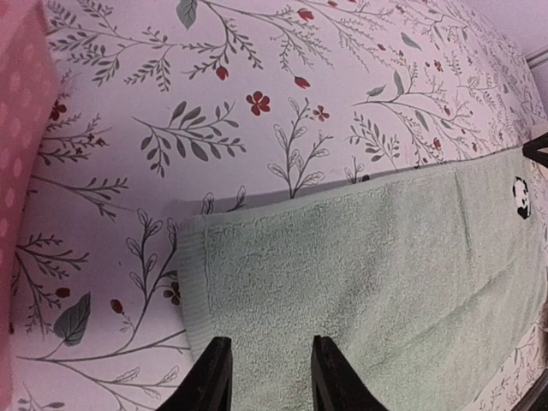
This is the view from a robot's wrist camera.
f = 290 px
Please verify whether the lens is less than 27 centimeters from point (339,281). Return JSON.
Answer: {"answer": true}
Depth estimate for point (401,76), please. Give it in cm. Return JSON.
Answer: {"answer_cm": 23.8}
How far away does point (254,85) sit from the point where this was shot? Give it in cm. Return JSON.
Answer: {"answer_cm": 18.0}
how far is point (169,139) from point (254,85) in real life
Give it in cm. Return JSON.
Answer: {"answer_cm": 6.7}
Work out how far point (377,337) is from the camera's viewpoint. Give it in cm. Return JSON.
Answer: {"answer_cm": 18.2}
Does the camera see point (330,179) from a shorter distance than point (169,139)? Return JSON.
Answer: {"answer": false}
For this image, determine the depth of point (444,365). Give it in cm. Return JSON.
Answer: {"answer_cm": 20.4}
